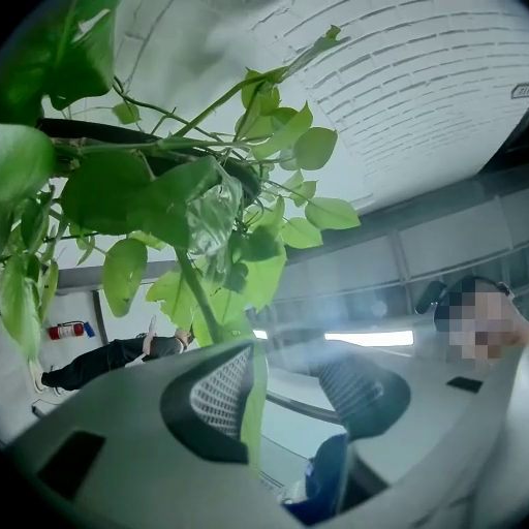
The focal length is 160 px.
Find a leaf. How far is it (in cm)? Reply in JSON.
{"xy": [328, 214], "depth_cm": 42.8}
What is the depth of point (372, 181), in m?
1.104
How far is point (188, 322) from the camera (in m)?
0.313
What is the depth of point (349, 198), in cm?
137.6
